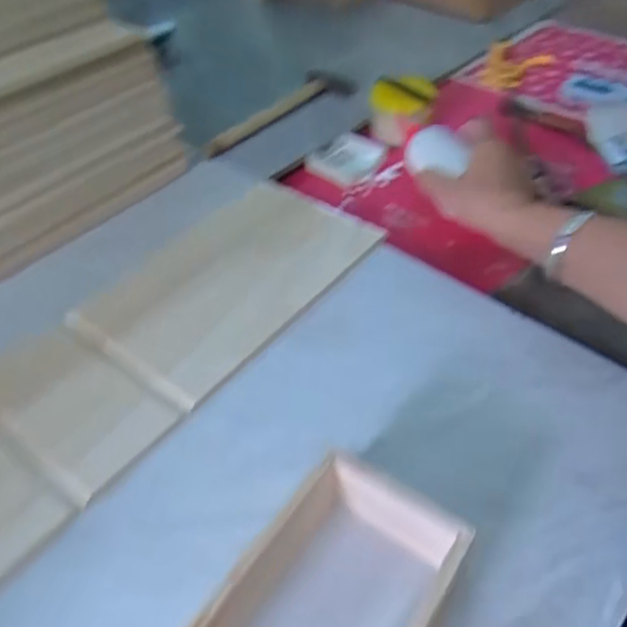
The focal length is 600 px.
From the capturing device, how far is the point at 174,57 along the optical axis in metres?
0.975

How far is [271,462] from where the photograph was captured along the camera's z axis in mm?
439

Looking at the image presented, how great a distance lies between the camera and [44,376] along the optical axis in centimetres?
49.3

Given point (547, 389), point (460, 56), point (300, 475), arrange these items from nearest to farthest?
point (300, 475), point (547, 389), point (460, 56)

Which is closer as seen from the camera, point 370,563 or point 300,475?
point 370,563

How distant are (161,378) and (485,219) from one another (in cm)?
30.6

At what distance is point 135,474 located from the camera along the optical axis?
0.437m

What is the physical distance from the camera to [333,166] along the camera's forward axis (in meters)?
0.751

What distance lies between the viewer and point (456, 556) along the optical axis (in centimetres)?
34.0

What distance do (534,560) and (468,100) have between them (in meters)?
0.614

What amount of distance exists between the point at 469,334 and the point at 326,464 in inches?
7.84

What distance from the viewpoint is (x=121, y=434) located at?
45.9 cm

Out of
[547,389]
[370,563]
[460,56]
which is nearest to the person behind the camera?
[370,563]

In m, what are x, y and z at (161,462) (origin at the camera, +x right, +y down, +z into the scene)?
(-0.112, 0.109, 0.445)

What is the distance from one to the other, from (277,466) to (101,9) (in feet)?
1.610

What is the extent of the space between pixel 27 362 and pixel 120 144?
269mm

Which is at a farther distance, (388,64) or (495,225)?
(388,64)

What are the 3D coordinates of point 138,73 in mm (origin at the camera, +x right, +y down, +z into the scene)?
(-182, -250, 621)

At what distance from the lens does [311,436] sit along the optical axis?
44.8cm

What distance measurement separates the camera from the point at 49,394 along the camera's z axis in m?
0.481

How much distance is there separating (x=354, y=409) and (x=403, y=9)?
0.792 metres

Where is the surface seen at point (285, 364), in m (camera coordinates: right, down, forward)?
(-0.023, 0.041, 0.490)

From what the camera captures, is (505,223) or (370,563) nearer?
(370,563)
